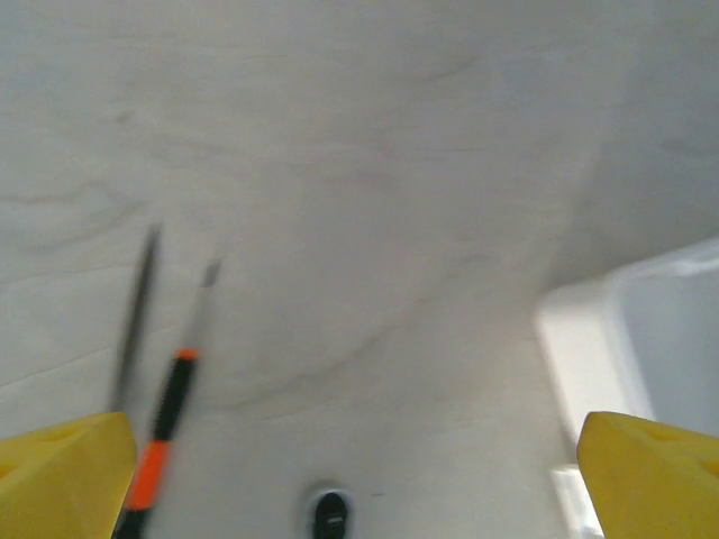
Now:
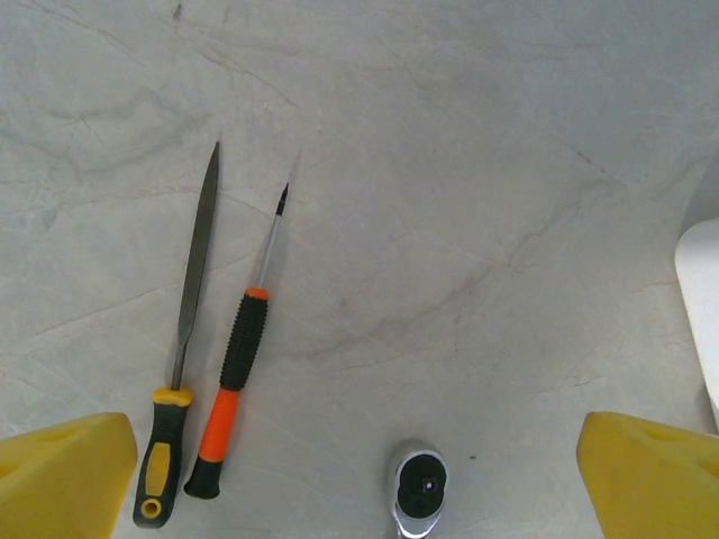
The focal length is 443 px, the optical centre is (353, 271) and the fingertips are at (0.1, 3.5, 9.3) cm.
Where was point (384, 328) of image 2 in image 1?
[299, 381]
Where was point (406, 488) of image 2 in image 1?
[318, 525]
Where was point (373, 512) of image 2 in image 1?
out of view
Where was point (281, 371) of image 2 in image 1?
[207, 422]
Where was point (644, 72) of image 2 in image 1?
[506, 171]
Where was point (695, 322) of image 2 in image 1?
[561, 370]
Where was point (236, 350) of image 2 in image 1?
[170, 404]
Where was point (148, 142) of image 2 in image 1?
[95, 223]
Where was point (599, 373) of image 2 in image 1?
[482, 415]
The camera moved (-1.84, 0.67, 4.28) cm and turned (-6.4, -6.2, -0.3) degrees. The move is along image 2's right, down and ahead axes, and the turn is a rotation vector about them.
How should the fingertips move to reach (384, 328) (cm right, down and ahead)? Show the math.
Match in image 1: (299, 381)
Lens distortion: small
Without the rotation = (299, 381) rotated by (6.4, 6.2, 0.3) degrees = (347, 329)
Shift in x = 347 - 384 = -37 px
Pixels from centre = 347 - 353 = -6 px
Depth = (focal length · move right - pixels from centre · move ahead) / shift = (443 · (-1.84) - (-6) · 4.28) / (-37) = (-815.12 - (-25.68)) / (-37) = -789.44 / (-37) = 21.3 cm
Right of the camera = (x - centre x) · depth / focal length = (384 - 353) · 21.3 / 443 = 1.5 cm
Down from the camera = (y - centre y) · depth / focal length = (328 - 271) · 21.3 / 443 = 2.7 cm
From the fingertips = (right, down, depth) - fingertips = (1.5, 2.7, 21.3) - (0.1, 3.5, 9.3) = (1.4, -0.8, 12.0) cm
Is that point where the fingertips would close? no
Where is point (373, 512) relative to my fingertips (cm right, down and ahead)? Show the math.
Match in image 1: out of view, so can't triangulate
Estimated depth ≈ 21.2 cm
Right of the camera ≈ 1.0 cm
Down from the camera ≈ 11.7 cm
From the fingertips = (right, down, depth) - fingertips = (1.0, 11.7, 21.2) - (0.1, 3.5, 9.3) = (0.9, 8.2, 11.9) cm
Is that point where the fingertips would close? no
